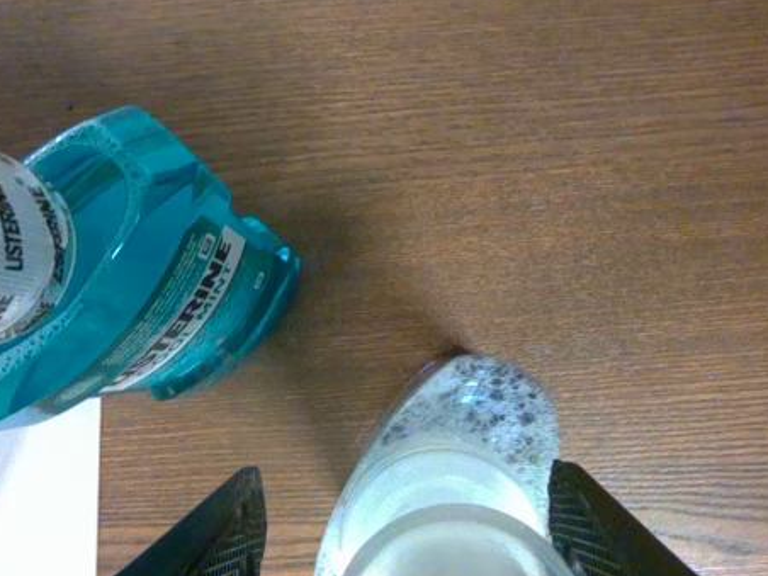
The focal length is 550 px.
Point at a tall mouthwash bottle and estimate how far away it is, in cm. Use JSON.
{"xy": [68, 281], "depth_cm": 9.7}
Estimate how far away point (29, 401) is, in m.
0.111
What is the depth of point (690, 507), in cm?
23.0
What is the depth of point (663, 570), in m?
0.061
